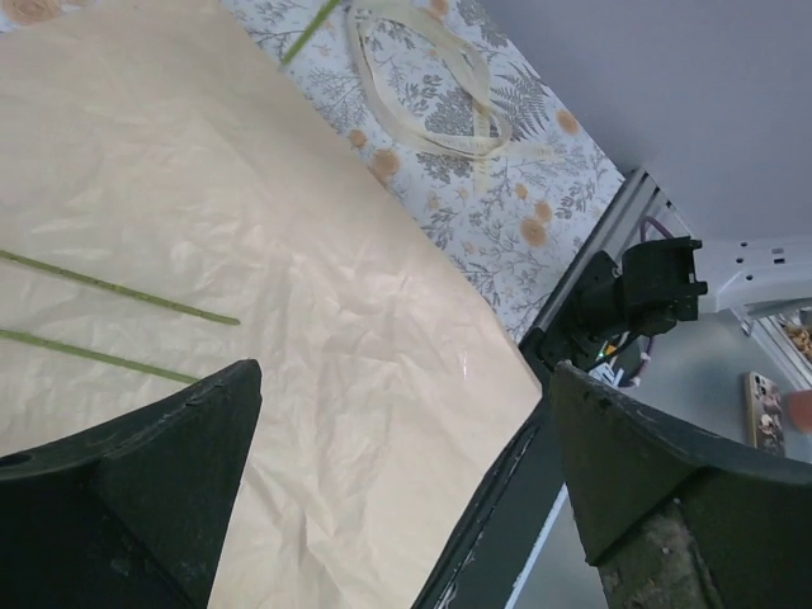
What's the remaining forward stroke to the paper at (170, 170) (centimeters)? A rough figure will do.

about 27 centimeters

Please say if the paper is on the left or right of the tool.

left

